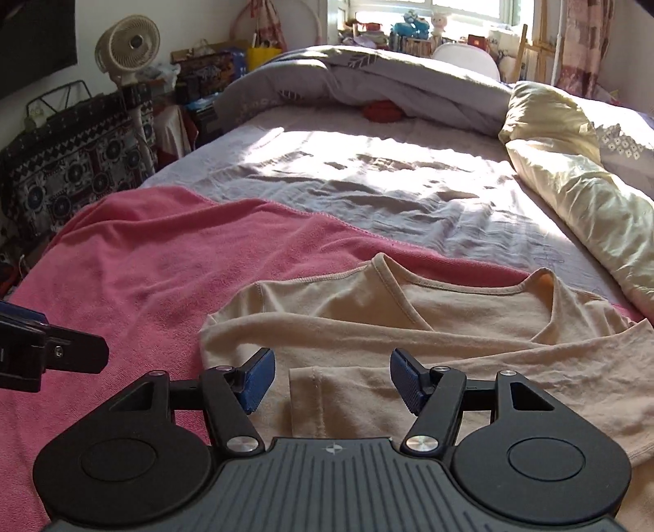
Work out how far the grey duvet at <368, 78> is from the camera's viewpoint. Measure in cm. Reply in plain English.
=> Relative to the camera, the grey duvet at <368, 78> sits at a depth of 63.8cm.
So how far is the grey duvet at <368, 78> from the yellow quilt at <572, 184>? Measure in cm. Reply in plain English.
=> Taking depth into account, the grey duvet at <368, 78> and the yellow quilt at <572, 184> are 54.3cm apart.
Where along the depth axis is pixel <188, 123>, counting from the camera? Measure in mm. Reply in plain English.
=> Pixel <188, 123> appears at a camera distance of 1273mm.
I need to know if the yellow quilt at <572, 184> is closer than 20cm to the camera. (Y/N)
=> N
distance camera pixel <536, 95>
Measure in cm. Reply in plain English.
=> The depth of pixel <536, 95> is 50.6cm.
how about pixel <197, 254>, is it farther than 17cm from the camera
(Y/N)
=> Y
